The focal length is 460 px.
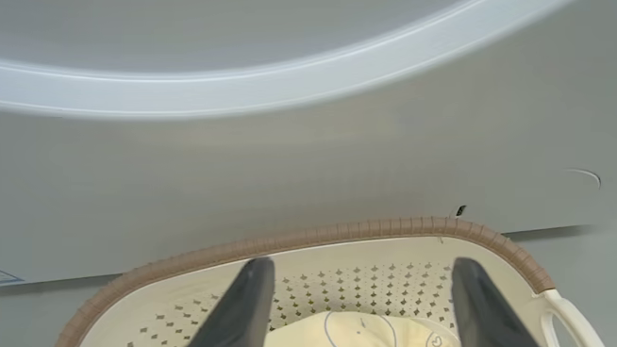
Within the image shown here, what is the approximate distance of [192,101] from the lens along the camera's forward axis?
236mm

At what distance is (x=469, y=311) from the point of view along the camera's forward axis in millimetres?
86

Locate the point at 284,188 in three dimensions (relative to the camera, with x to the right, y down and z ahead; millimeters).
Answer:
(-15, 10, 295)

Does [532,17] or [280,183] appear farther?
[280,183]

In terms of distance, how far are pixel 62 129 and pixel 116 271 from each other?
0.659ft

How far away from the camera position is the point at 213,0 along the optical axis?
197mm

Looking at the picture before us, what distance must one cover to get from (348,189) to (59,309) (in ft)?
0.974

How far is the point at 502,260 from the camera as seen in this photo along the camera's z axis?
26.3cm

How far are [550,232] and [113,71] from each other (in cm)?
38.8

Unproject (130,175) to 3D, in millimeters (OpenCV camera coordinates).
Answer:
(-99, 2, 273)

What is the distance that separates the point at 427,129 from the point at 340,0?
3.39 inches

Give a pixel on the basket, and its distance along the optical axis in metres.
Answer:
(290, 243), 0.297 metres

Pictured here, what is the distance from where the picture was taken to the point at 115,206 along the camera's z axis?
0.303m

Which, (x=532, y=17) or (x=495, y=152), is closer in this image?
(x=532, y=17)

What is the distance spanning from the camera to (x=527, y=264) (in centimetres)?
24.9

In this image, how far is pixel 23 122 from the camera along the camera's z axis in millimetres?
227

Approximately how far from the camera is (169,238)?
0.349 meters

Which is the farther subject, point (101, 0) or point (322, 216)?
point (322, 216)
